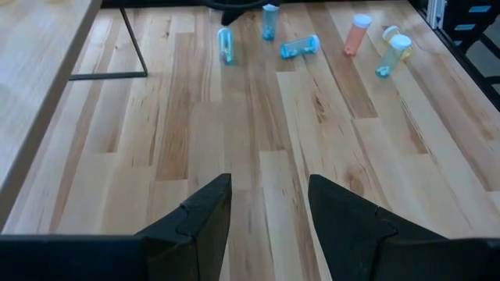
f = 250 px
If someone wants the gripper to touch the white cap at column 400, row 40, which way, left or right, should they move it in the camera's view?
=> right
As a diptych made by cutting this image in two, which panel omits the pink bottle at column 362, row 22, right or left?
=> left
Should the camera swing right or left to bring the pink bottle at column 362, row 22 toward the centre of the view?
=> right
From the camera's view, if the gripper moved a little leftward, would the space between it and the white cap at column 400, row 40 get smaller or larger?
=> larger
